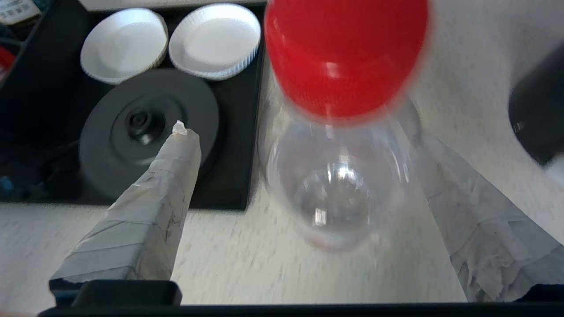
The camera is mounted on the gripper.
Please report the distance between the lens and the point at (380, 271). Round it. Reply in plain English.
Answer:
The camera is separated from the point at (380, 271) by 22 centimetres.
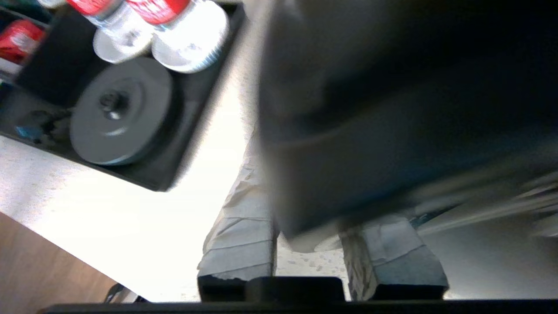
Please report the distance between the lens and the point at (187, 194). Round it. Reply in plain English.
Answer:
The camera is separated from the point at (187, 194) by 28 centimetres.
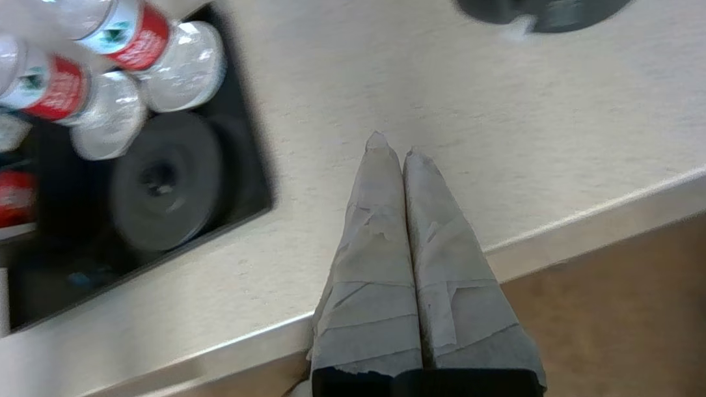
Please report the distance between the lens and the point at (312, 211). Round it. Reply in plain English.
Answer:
The camera is separated from the point at (312, 211) by 37 centimetres.
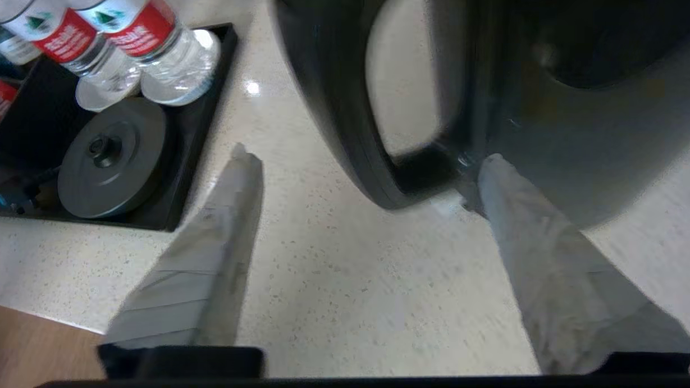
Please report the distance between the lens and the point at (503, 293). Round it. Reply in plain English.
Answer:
The camera is separated from the point at (503, 293) by 23 centimetres.
